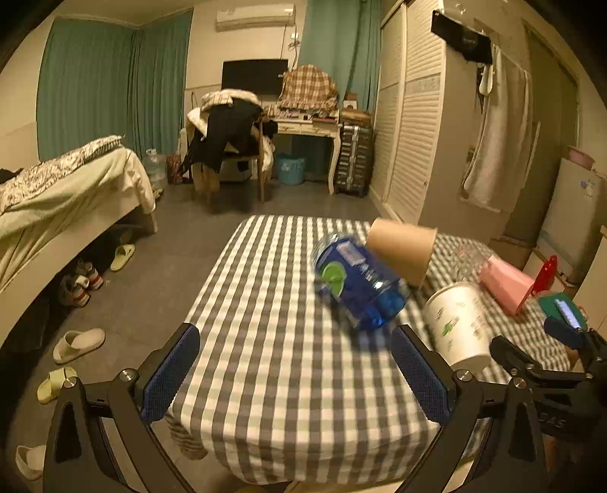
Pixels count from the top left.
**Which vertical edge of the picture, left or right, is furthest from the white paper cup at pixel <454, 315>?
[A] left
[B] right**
[A]

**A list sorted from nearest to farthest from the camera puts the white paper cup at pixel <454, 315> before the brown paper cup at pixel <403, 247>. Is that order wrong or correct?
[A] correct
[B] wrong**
[A]

